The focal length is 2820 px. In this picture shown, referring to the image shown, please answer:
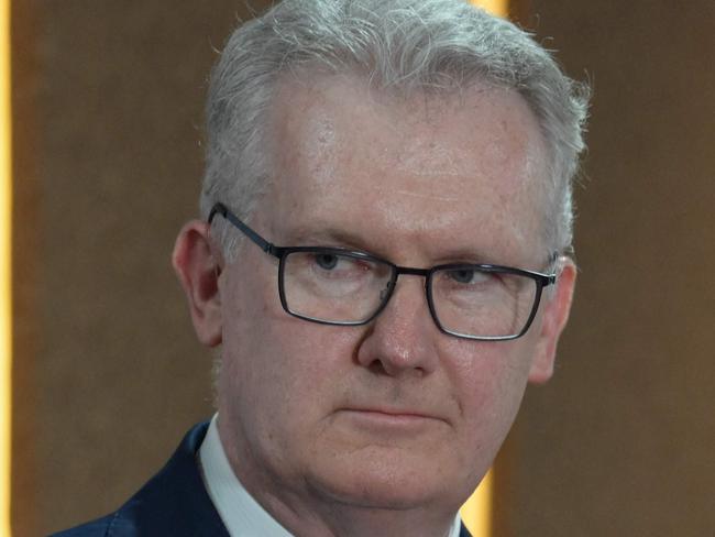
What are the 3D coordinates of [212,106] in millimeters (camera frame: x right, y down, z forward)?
(-173, -194, 3381)

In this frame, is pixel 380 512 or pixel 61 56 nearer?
pixel 380 512

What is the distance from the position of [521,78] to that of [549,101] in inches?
2.3

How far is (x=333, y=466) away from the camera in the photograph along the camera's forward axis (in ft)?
9.58

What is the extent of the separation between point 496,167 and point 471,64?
0.15m

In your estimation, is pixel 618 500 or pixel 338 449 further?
pixel 618 500

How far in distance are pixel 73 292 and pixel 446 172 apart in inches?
117

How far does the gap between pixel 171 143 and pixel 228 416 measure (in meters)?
2.78

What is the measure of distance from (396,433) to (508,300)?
26cm

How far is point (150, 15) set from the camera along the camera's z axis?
232 inches

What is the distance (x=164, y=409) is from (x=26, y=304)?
15.7 inches

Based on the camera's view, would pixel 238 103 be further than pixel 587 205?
No

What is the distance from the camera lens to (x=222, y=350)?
3.21 meters

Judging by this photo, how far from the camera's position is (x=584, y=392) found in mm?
6332

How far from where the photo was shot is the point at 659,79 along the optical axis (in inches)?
244

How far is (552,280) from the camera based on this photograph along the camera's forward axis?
3.18m

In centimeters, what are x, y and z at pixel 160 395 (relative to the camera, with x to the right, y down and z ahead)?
(-42, 27, 600)

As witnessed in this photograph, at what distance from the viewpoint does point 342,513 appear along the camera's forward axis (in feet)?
9.91

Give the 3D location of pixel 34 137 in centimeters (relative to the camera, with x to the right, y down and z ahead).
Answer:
(-66, -27, 576)

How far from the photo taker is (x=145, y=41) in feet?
19.4

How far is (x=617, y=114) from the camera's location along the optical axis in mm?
6203
